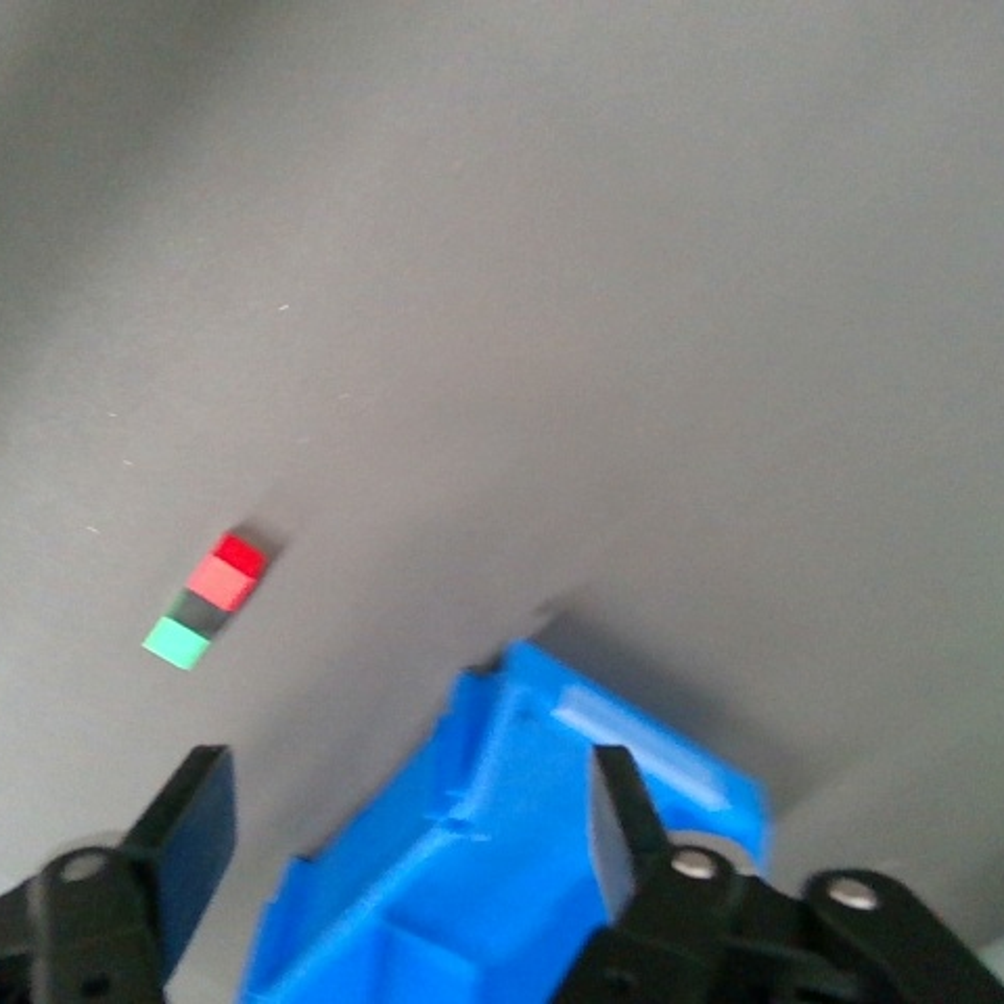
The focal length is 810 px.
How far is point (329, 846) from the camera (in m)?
0.741
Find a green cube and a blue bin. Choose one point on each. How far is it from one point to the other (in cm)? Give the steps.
Green cube: at (174, 643), depth ≈ 62.6 cm
Blue bin: at (452, 894), depth ≈ 76.2 cm
Offset in the image plane ≈ 33.9 cm
Depth offset = 76.2 - 62.6 = 13.6 cm
Straight-line distance = √(offset in the image plane² + depth offset²) = √(33.9² + 13.6²) = 36.5 cm
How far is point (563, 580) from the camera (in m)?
0.611
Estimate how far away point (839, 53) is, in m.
0.452
